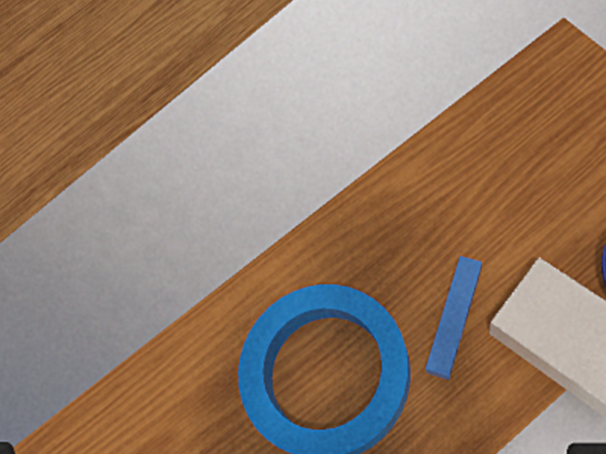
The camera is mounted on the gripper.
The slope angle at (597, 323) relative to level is 0°.
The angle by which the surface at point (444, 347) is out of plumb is 90°.
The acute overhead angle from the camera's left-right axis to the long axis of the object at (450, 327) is 69°.
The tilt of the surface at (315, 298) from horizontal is 0°.
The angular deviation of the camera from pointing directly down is 25°.
